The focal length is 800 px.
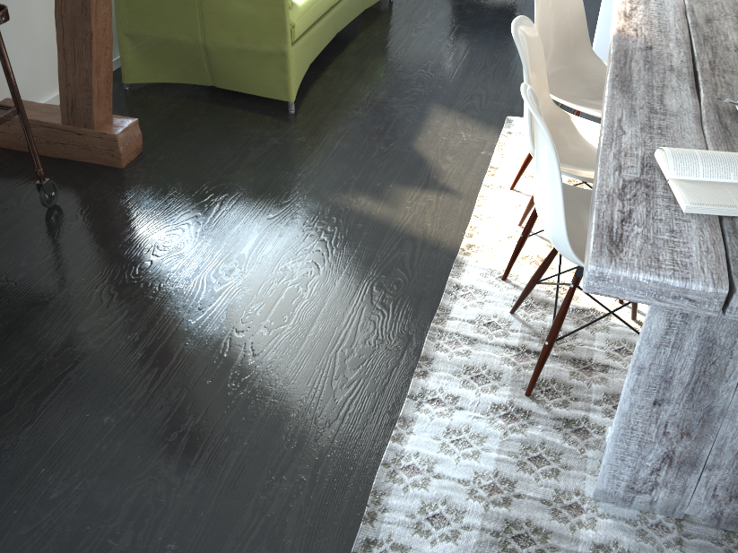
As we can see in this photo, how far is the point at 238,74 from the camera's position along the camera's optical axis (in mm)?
3827

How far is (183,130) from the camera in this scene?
360 cm

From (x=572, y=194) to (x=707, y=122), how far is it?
1.59 ft

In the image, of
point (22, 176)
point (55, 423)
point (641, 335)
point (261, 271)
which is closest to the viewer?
point (641, 335)

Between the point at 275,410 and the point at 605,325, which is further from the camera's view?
the point at 605,325

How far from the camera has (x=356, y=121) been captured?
376 centimetres

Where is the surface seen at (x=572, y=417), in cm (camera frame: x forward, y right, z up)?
(214, 55, -38)

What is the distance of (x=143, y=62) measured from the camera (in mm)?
3919

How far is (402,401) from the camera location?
218cm

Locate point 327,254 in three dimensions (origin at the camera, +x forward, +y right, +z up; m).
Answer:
(2.79, -0.14, 0.07)

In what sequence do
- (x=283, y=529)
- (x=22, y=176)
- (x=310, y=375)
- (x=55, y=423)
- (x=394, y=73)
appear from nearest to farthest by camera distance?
(x=283, y=529) → (x=55, y=423) → (x=310, y=375) → (x=22, y=176) → (x=394, y=73)

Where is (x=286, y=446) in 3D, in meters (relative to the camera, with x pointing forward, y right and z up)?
(2.02, -0.21, -0.44)

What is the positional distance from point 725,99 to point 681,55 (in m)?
0.42

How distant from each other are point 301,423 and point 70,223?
134 centimetres

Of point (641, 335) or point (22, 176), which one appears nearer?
point (641, 335)

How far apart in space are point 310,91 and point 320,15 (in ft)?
1.24

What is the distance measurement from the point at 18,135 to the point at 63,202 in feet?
1.70

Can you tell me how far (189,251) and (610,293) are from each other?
69.3 inches

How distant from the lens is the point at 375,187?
10.6ft

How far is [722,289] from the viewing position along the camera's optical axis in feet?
4.25

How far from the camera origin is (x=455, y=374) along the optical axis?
227 centimetres

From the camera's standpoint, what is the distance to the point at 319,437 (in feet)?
6.74

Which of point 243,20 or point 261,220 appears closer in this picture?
point 261,220
